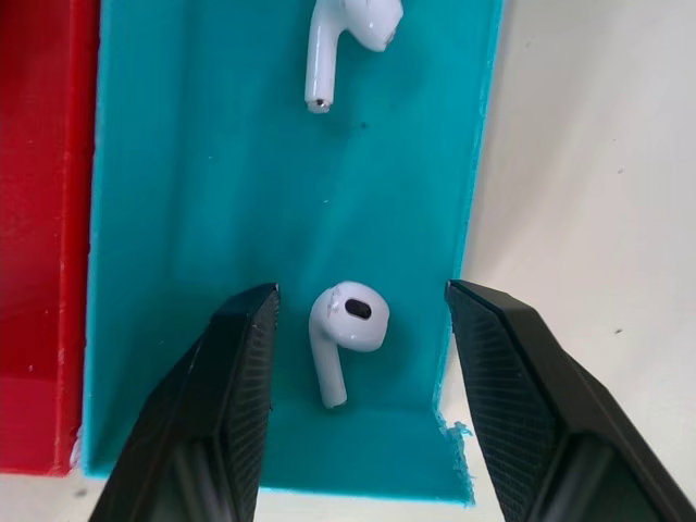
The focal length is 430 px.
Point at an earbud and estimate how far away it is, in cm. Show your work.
Pixel: (346, 334)
Endpoints: (316, 372), (370, 288)
Size in the image = √((370 − 316)² + (372 − 288)²) = 100 px
Physical size ≈ 2.6 cm
Depth = focal length × physical size ÷ size in the image = 430 × 2.6 ÷ 100 = 11.2 cm
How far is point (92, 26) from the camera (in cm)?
8.2
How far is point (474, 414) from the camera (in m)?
0.086
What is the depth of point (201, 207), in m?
0.114
